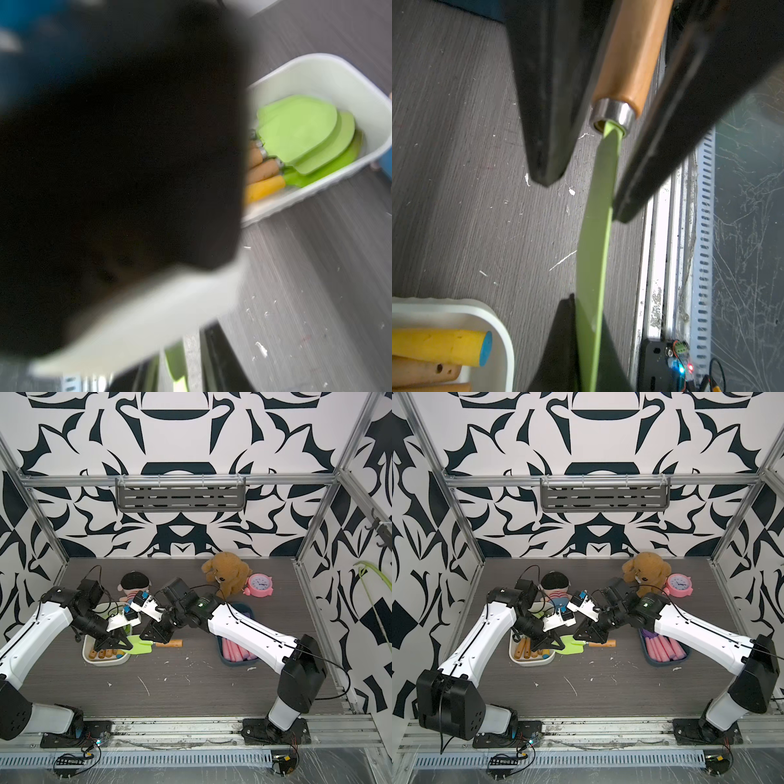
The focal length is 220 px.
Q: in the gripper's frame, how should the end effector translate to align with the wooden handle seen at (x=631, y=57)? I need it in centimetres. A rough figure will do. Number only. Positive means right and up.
2, 9
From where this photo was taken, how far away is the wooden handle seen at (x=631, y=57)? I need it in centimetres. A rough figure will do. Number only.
8
